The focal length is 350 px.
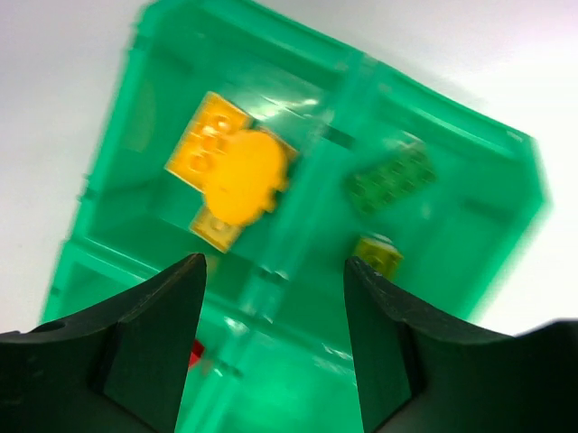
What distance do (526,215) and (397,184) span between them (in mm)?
87

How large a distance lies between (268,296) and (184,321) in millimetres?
94

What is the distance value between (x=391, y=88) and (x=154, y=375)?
20.1cm

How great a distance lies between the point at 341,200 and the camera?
271mm

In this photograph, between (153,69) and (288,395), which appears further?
(288,395)

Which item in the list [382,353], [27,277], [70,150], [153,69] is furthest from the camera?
[27,277]

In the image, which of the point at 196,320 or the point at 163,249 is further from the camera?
the point at 163,249

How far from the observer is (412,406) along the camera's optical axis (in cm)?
6.8

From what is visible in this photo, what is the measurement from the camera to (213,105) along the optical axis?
242 mm

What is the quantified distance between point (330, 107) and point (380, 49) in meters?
0.099

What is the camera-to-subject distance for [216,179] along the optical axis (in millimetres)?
225

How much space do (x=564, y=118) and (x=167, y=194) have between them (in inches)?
11.87

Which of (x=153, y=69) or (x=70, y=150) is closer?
(x=153, y=69)

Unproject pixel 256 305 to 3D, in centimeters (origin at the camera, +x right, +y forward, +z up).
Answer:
(-1.7, 21.2, -5.0)

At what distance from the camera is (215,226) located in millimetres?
270

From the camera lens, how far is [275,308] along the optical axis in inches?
8.83

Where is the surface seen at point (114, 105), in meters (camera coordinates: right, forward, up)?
(-0.095, 0.193, 0.064)

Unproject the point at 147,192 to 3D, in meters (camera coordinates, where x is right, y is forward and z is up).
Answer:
(-0.105, 0.268, 0.023)

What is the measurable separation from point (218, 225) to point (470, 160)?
0.627ft

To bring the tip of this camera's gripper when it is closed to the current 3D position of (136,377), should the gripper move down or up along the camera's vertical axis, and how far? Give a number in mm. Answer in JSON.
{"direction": "down", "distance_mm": 20}

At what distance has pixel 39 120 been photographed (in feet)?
0.908

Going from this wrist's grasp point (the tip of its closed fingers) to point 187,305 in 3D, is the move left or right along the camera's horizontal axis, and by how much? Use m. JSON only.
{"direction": "left", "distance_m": 0.029}

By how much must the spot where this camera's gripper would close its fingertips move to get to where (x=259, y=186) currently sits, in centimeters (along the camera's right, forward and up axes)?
(-1.1, 7.3, 4.0)

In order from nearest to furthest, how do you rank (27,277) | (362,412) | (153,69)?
1. (362,412)
2. (153,69)
3. (27,277)

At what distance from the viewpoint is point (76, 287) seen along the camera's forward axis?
22.5 cm

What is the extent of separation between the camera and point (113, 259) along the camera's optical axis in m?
0.209

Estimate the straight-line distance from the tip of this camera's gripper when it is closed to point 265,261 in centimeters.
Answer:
5.6
